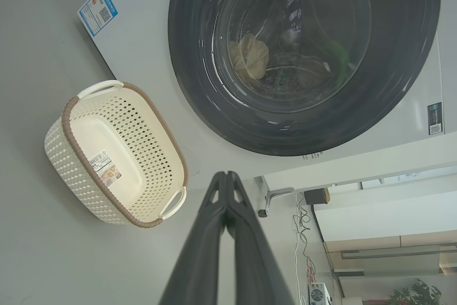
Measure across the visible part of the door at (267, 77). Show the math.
Real size ≈ 45.0 cm
Edges: (176, 77), (416, 77)
Apparent size = 416 - 176 = 240 px
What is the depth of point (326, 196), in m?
3.254
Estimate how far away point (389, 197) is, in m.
2.922
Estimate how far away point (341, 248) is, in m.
3.610
